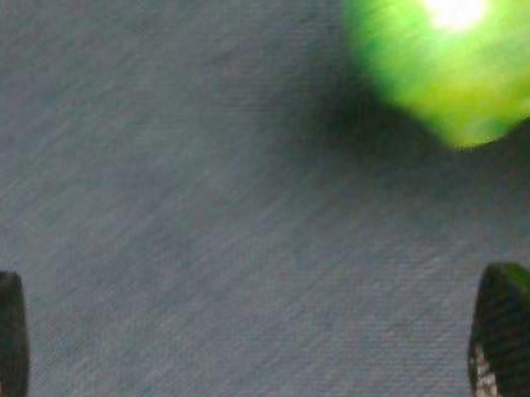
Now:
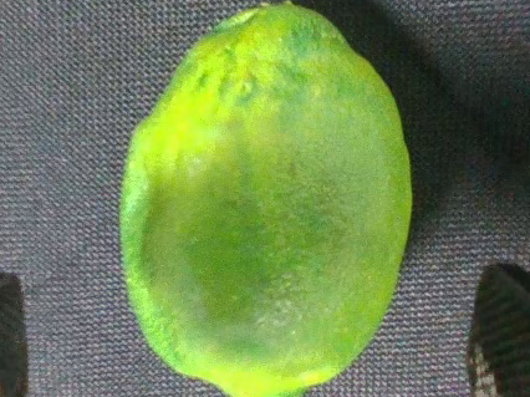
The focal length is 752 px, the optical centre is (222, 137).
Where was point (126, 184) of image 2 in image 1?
out of view
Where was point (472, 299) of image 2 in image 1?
out of view
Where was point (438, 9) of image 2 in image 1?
out of view
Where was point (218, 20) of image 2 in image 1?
out of view
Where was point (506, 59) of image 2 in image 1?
out of view
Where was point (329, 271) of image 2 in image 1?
out of view
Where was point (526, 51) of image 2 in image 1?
out of view
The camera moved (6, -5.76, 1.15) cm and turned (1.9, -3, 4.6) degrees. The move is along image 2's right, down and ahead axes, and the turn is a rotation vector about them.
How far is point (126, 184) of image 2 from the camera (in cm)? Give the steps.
In image 1: out of view, so can't triangulate
Depth by eye ~ 16.5 cm
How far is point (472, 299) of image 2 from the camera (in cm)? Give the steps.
In image 1: out of view, so can't triangulate
Depth by eye ~ 19.9 cm
